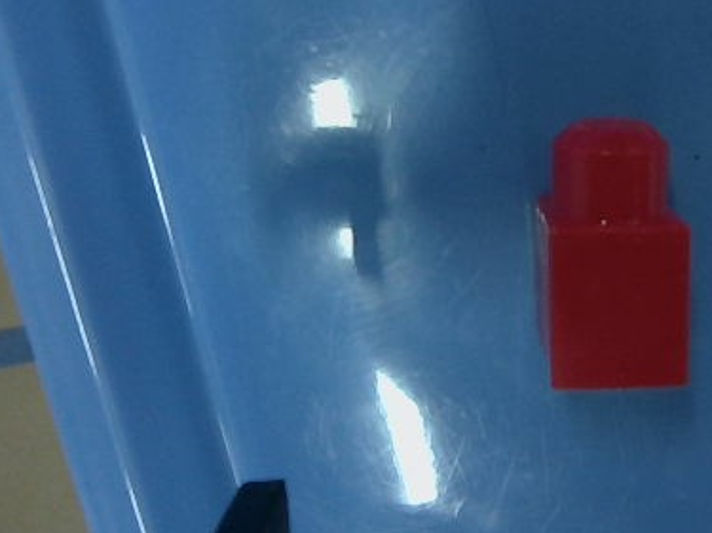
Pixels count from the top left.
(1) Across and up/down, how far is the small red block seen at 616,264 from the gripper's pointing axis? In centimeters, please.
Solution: 1.6 centimeters right / 3.5 centimeters up
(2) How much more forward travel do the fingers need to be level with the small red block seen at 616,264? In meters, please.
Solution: 0.037 meters
